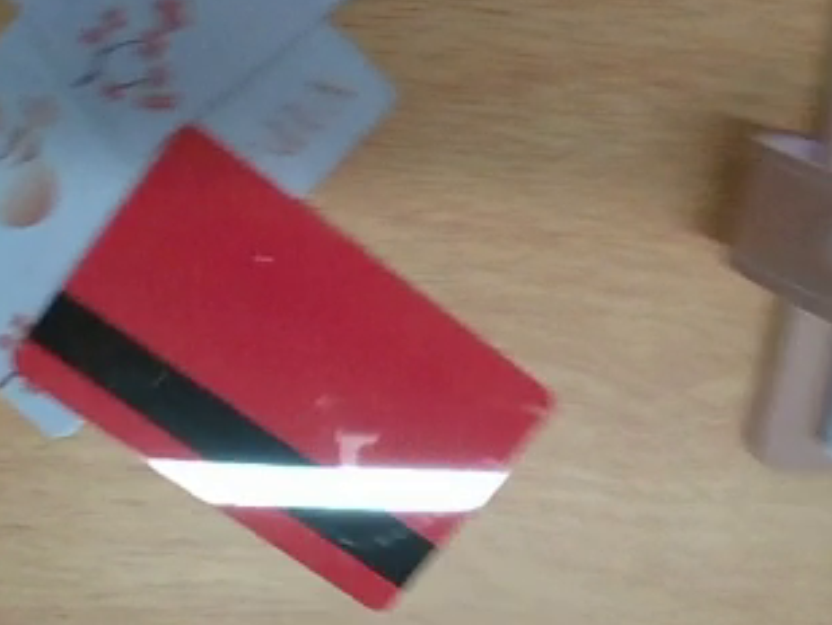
- For the red credit card to end up horizontally centred in the image, which way sideways does it need to move?
[1] right
[2] left
- [1]
- In this gripper camera view, is the red credit card narrow enough to fit between fingers that open to 11cm?
[1] Yes
[2] No
- [1]
